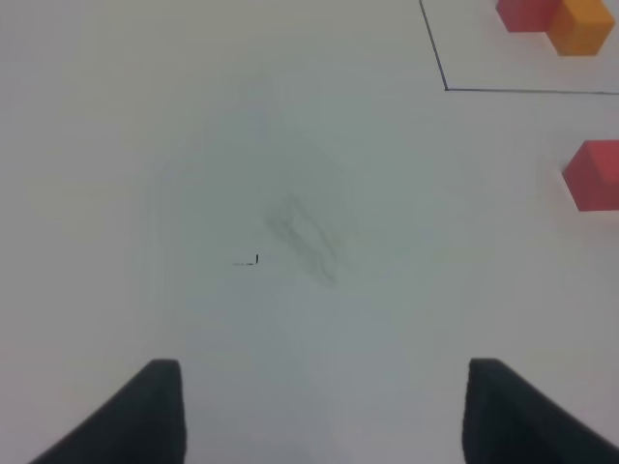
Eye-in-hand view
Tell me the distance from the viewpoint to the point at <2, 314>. 38.6 centimeters
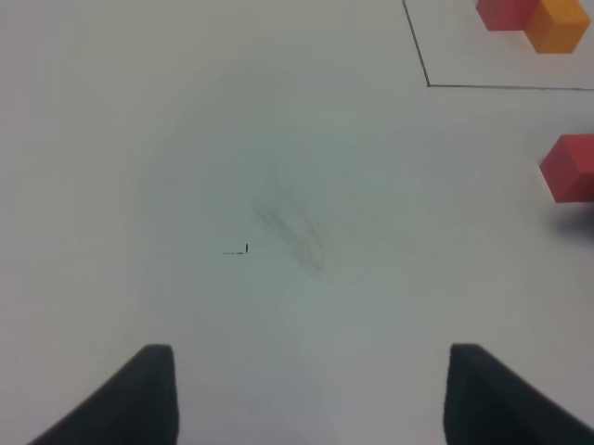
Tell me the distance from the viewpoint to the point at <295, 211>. 45.0 centimeters
